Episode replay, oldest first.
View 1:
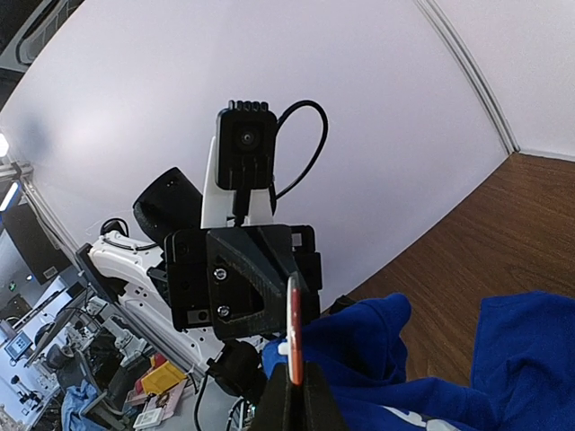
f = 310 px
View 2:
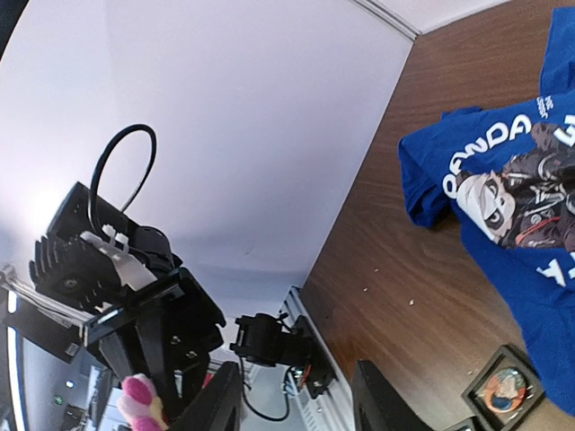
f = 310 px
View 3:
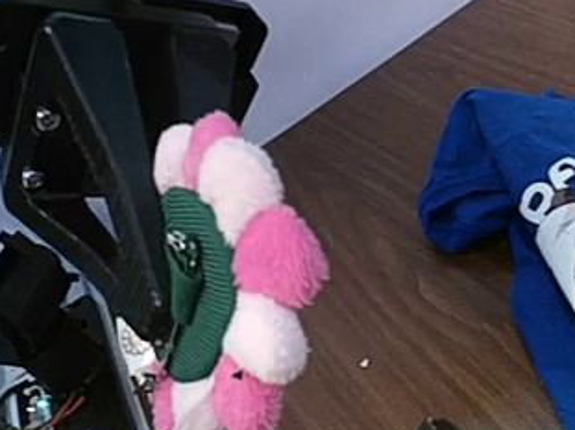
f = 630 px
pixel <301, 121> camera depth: 28 inches
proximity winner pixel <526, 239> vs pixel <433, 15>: pixel <526, 239>
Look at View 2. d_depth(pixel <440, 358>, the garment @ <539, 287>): 3 inches
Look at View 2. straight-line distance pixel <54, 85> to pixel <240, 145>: 18 inches
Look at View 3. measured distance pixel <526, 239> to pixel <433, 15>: 17 inches
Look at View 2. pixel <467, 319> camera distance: 11 inches
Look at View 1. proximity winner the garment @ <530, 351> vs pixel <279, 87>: the garment @ <530, 351>
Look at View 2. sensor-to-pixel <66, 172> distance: 21 inches
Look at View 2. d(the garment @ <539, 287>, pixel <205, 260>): 24 inches
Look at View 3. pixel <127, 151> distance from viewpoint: 5 inches
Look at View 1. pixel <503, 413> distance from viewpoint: 9 inches
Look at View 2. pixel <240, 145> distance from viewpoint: 24 inches
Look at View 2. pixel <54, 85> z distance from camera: 19 inches
